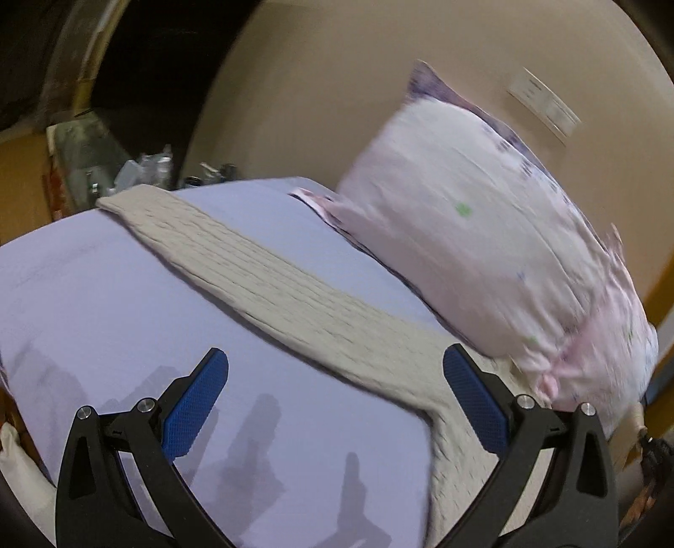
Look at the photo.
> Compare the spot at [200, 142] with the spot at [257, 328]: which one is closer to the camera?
the spot at [257, 328]
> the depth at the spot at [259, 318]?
19.2 cm
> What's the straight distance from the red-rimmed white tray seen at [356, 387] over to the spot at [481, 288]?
No red-rimmed white tray in view, so I can't say.
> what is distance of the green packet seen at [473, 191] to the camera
The camera can't see the green packet from here.
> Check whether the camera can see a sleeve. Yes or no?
yes
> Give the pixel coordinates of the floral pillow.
[476, 236]
